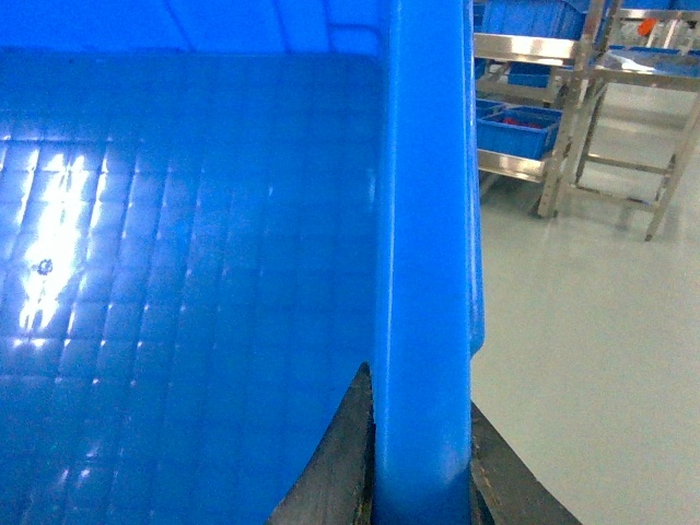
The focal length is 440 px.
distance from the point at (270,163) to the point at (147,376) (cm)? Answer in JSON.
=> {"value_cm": 13.4}
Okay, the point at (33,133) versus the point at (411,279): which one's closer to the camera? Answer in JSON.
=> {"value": "point at (411,279)"}
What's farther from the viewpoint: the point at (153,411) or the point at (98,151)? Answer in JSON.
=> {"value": "point at (98,151)"}
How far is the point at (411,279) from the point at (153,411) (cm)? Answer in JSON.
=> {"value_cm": 19.5}
